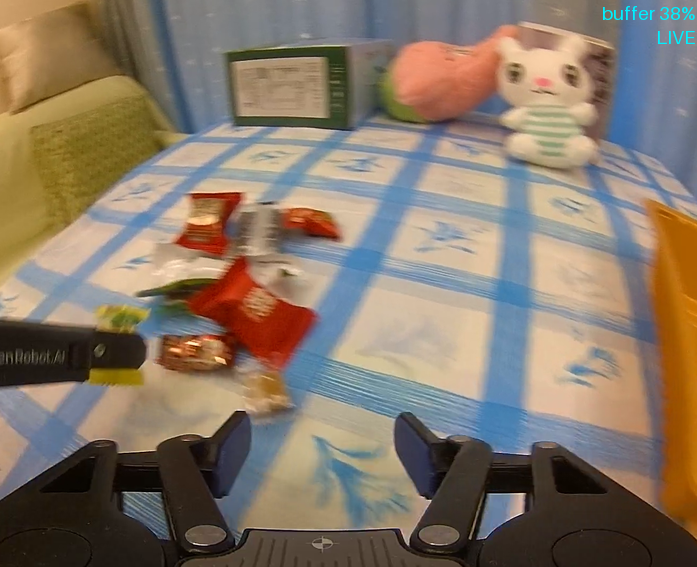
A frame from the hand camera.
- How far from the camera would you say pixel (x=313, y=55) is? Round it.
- 20 inches
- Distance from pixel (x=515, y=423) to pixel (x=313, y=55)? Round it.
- 20 inches
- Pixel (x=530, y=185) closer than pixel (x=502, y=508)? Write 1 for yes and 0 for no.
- 0
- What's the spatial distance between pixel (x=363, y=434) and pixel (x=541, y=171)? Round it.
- 16 inches
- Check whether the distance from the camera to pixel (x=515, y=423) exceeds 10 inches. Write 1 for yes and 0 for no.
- 0
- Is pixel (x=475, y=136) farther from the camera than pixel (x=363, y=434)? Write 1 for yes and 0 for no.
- 1
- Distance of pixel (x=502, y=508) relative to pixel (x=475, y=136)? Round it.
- 20 inches
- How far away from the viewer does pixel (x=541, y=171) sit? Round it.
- 17 inches
